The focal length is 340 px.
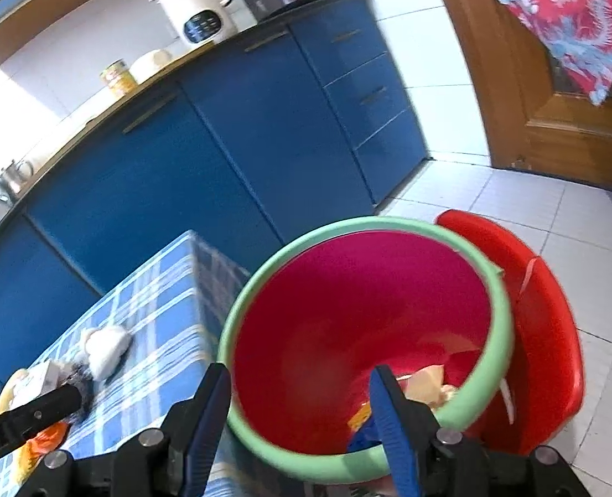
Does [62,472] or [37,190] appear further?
[37,190]

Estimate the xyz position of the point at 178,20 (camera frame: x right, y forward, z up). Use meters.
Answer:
(-0.373, 0.804, 0.698)

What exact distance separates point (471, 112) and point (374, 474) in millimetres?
1251

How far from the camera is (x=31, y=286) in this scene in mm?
594

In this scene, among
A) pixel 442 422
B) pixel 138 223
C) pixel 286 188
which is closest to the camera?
pixel 442 422

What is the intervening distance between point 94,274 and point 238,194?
422mm

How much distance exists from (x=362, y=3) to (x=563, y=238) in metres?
1.015

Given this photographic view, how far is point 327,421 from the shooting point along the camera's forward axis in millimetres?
393

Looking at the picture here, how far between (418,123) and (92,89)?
4.162 ft

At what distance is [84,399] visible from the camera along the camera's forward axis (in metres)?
0.291

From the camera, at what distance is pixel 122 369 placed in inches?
12.45

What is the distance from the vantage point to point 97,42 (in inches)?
36.13

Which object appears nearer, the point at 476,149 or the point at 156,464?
the point at 156,464

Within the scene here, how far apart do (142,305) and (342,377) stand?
0.926 feet

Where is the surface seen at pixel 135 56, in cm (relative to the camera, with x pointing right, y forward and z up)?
(-63.4, 102.8, 75.0)

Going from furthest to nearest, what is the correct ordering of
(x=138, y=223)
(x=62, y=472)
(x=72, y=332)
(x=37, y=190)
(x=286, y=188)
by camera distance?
(x=286, y=188) > (x=138, y=223) > (x=37, y=190) > (x=72, y=332) > (x=62, y=472)

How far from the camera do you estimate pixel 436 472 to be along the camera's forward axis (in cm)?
6.4

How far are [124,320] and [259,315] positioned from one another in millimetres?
202

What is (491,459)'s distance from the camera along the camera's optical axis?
65 millimetres

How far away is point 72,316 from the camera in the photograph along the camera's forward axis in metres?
0.670

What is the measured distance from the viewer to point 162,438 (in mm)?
70

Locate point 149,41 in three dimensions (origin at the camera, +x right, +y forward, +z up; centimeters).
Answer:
(-59.4, 103.9, 82.3)
